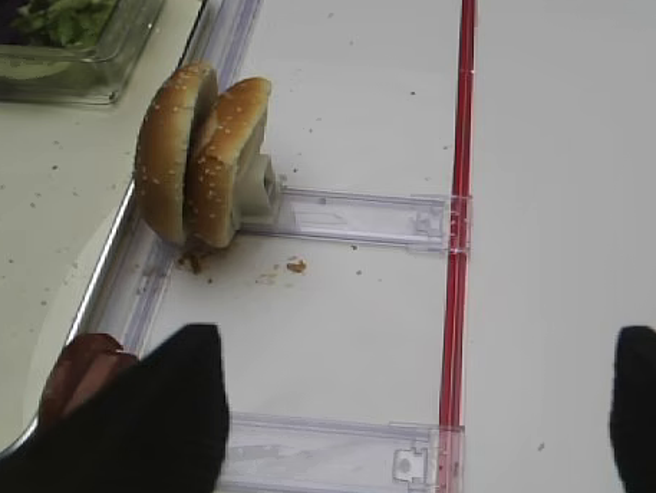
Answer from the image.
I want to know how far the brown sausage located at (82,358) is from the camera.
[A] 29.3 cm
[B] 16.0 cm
A
